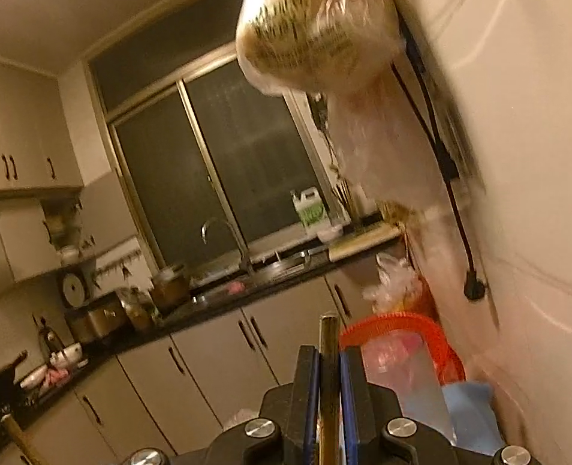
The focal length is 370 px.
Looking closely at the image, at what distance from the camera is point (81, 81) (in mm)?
2115

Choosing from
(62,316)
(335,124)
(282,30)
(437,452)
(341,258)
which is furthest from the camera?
(62,316)

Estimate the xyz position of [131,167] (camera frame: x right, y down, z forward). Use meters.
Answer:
(-0.999, -0.425, 2.202)

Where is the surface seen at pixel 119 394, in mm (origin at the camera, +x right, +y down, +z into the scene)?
(-822, 752, 1511)

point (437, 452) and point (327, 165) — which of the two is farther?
point (327, 165)

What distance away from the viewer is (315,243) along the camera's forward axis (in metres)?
1.92

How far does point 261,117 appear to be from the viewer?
209.4cm

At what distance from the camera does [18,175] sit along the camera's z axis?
157.2 cm

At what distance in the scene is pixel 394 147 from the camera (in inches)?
22.05

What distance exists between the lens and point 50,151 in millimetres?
1894

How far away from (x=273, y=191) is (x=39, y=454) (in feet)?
5.83

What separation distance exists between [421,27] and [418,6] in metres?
0.03

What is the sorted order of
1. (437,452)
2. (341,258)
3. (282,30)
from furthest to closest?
(341,258) → (282,30) → (437,452)

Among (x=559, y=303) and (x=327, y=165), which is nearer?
(x=559, y=303)

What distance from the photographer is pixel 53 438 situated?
3.380 feet

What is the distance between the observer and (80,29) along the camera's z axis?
181.9 cm

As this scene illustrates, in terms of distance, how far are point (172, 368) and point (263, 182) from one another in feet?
3.73

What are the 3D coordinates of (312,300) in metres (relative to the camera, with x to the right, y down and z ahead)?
(0.102, 0.267, 1.431)

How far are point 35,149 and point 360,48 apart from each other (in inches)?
82.09

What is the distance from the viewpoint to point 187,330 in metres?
1.55

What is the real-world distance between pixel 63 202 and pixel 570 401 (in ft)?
8.40

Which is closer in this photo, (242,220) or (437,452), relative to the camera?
(437,452)

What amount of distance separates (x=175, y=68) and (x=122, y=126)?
508mm
